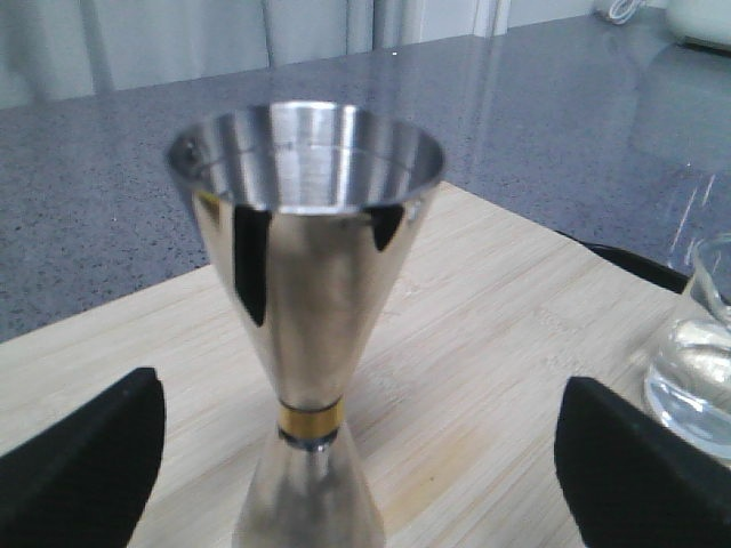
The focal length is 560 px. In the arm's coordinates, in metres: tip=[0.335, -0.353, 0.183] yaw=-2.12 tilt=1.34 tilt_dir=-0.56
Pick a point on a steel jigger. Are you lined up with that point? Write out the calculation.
Steel jigger: pixel (308, 196)
Spot straight below the gripper: (364, 410)
Gap right in the image ≈ -0.013 m
Gap up in the image ≈ 0.021 m
Image right, in the arm's axes = (cos(yaw), sin(yaw)) = (cos(-2.12), sin(-2.12)) = (-0.522, -0.853)
Image up, in the arm's axes = (-sin(yaw), cos(yaw)) = (0.853, -0.522)
Move = gap right × image right + gap up × image up = -0.013 × (-0.522, -0.853) + 0.021 × (0.853, -0.522) = (0.025, 0.000) m
New position = tip + move = (0.335, -0.353) + (0.025, 0.000) = (0.360, -0.353) m
Distance to move = √(0.025² + 0.000²) = 0.025 m
Lined up (within 0.02 m)? 0.025 ≥ 0.02, so no
